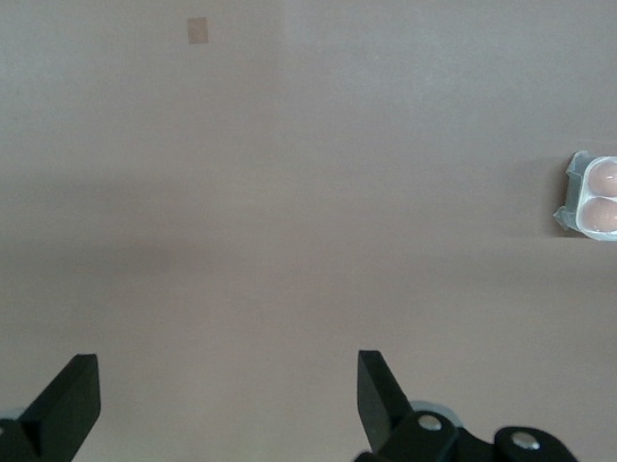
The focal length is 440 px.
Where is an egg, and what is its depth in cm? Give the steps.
Pixel: (600, 210)
Edge pixels: (598, 198), (598, 231)
Apparent span = 231 - 198 = 33 px
Real span: about 4.0 cm
Depth = focal length * real span / apparent span = 440 * 4.0 / 33 = 53.3 cm
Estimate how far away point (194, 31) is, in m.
0.525
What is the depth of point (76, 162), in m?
0.553
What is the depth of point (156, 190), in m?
0.561
